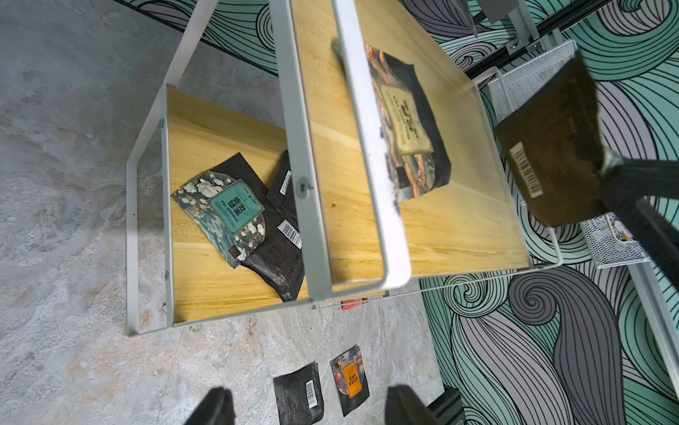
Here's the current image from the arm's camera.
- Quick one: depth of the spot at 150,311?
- 0.334 metres
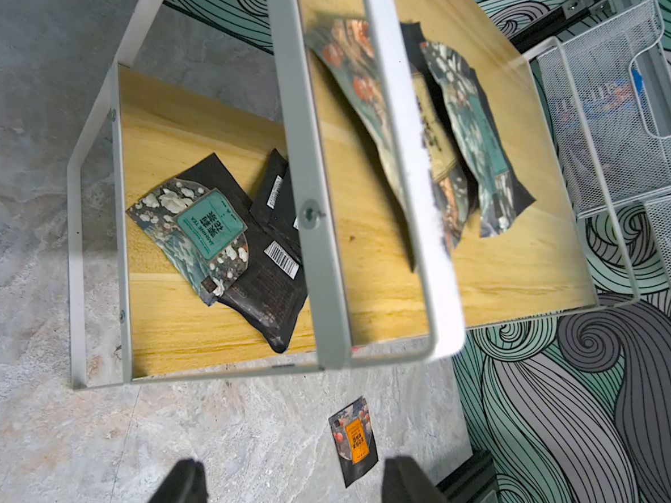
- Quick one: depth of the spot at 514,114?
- 0.270 metres
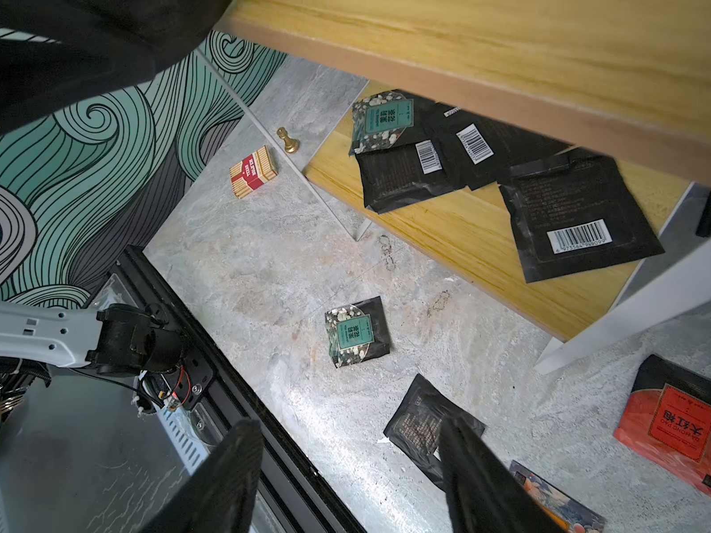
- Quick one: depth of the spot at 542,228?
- 0.224 metres
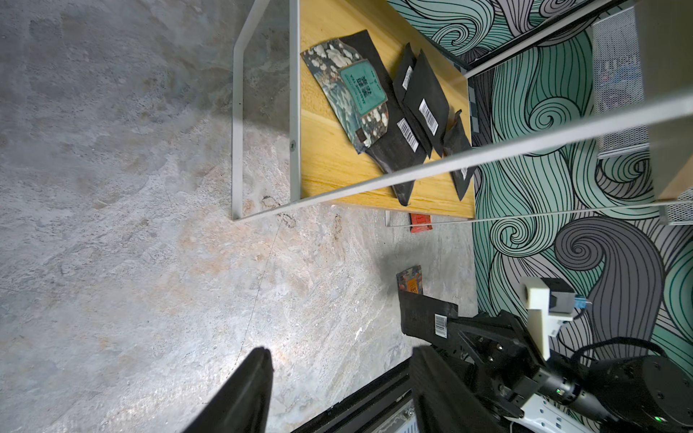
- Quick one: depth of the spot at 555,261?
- 0.651 metres
